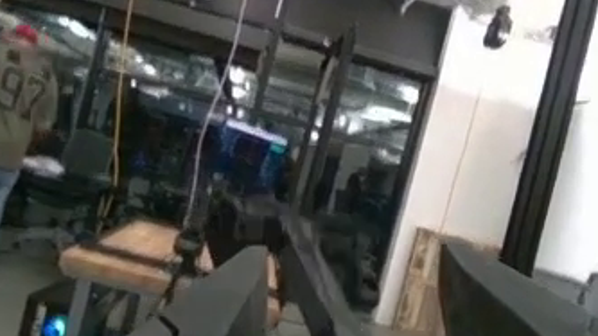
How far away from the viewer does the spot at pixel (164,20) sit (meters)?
5.36

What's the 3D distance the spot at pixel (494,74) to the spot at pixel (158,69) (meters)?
3.12

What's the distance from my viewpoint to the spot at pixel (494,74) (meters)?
5.42

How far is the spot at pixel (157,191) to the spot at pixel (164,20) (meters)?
1.57

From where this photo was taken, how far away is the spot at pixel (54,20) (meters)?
5.29

